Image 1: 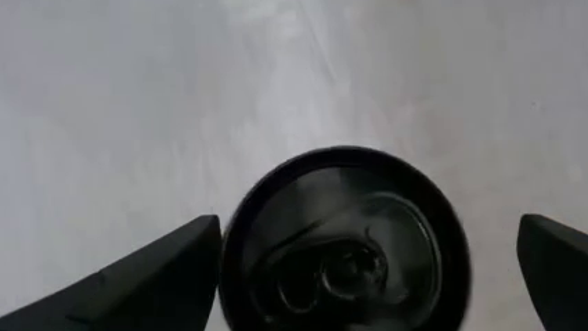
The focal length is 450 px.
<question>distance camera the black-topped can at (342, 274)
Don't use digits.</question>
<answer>Ten centimetres.</answer>
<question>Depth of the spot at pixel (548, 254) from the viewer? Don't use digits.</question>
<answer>Nine centimetres.</answer>
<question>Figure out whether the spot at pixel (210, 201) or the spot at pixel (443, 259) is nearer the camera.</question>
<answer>The spot at pixel (443, 259).</answer>
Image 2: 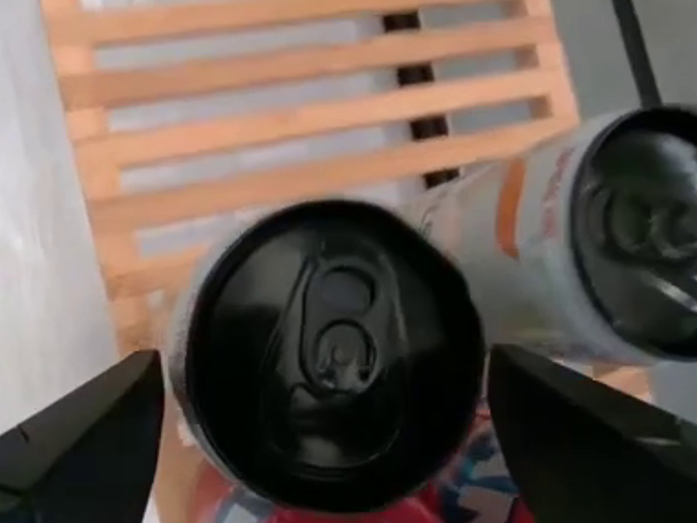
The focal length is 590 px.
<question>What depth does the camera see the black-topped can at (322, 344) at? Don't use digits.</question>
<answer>Ten centimetres.</answer>
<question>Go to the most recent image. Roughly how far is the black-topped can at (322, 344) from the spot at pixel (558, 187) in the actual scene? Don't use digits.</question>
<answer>Six centimetres.</answer>
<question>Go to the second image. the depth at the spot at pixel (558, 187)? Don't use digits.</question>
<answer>Thirteen centimetres.</answer>
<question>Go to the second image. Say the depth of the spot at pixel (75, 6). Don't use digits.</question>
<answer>Twenty-four centimetres.</answer>
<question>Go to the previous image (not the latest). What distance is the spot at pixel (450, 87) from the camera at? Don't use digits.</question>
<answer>Twenty-eight centimetres.</answer>
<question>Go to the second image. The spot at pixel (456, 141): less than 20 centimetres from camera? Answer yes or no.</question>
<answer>No.</answer>
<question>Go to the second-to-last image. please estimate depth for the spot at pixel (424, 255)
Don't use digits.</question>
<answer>Ten centimetres.</answer>
